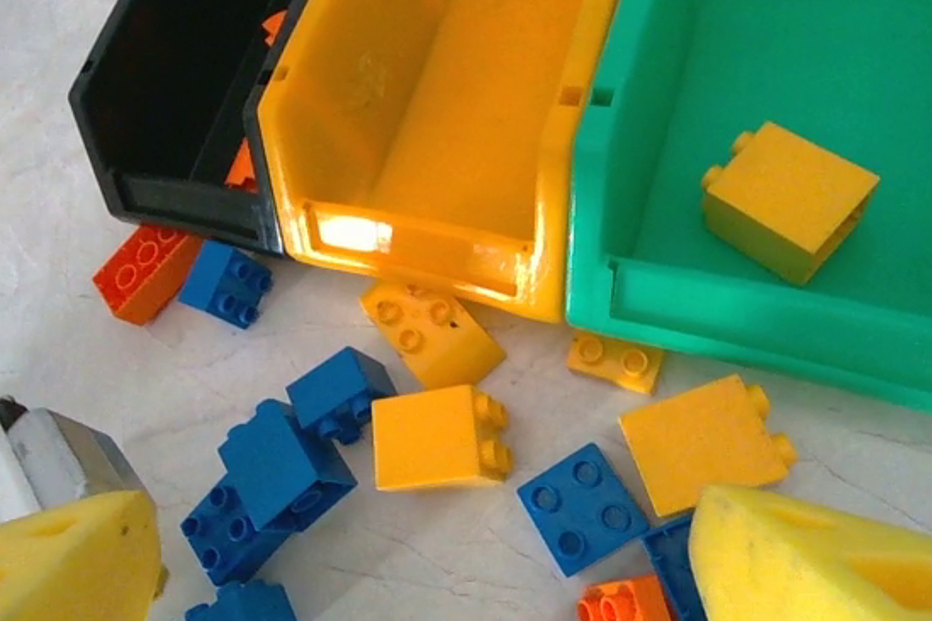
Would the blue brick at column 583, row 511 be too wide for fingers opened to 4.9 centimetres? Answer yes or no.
No.
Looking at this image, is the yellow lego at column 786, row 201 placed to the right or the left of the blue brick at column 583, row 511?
Right.
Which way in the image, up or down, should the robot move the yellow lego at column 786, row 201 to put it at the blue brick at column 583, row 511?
Down.
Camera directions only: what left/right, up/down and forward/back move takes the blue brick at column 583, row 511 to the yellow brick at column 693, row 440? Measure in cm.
Right: 2.9 centimetres, up: 2.7 centimetres, back: 1.6 centimetres.
